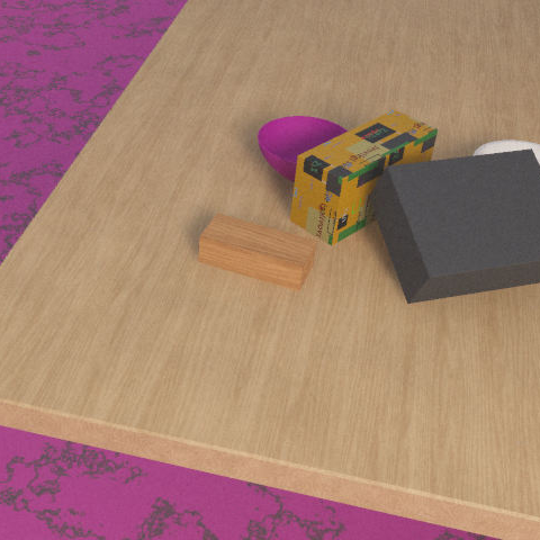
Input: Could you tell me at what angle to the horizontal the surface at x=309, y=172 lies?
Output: About 90°
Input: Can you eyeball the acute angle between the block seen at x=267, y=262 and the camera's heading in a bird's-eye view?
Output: About 74°
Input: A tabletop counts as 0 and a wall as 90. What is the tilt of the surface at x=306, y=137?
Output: About 53°
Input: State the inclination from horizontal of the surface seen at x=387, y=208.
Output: About 90°
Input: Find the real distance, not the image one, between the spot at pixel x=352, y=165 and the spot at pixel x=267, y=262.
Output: About 11.8cm
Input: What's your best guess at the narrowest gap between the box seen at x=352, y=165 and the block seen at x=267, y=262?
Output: About 3.5cm
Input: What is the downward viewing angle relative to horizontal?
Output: About 38°
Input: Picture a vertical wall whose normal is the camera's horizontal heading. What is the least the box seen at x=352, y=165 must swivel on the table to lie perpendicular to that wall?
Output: About 40°
